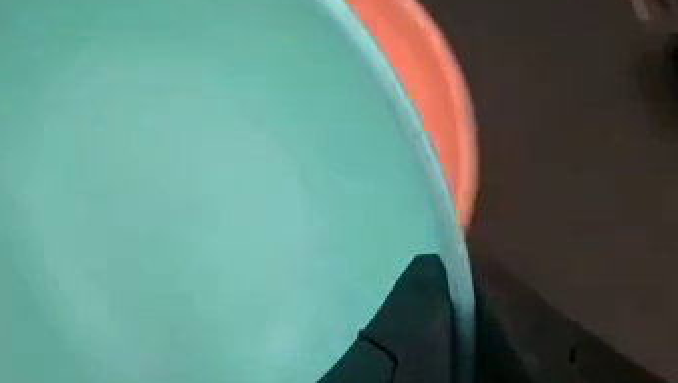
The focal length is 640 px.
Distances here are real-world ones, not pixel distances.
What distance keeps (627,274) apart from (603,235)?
0.071ft

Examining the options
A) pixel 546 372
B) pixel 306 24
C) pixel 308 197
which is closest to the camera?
pixel 546 372

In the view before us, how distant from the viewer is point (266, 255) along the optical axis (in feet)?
0.444

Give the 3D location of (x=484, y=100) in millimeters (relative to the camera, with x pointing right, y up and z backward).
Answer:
(69, 43, -296)

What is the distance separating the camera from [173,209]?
0.457 feet

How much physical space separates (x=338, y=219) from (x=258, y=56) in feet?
0.111

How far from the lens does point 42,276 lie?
146mm

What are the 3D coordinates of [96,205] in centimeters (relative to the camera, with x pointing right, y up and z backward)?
(-5.1, -0.3, -14.2)

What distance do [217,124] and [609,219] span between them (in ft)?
0.731

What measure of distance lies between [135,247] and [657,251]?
244 mm

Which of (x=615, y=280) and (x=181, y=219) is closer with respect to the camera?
(x=181, y=219)

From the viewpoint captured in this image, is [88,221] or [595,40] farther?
[595,40]

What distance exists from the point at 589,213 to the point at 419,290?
0.753 feet

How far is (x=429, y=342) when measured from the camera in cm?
7.2

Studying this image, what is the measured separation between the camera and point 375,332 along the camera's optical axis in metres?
0.076

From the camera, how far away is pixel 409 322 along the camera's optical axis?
0.078m

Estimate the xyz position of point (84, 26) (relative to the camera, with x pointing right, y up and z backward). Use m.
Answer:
(-0.048, 0.031, -0.125)

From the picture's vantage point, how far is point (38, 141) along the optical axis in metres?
0.138

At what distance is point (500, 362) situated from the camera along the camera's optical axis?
0.246 feet

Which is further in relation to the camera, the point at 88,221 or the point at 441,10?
the point at 441,10

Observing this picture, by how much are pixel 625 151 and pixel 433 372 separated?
26.4cm

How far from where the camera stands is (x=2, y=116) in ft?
0.445

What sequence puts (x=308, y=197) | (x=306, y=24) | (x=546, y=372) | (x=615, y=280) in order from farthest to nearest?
1. (x=615, y=280)
2. (x=308, y=197)
3. (x=306, y=24)
4. (x=546, y=372)
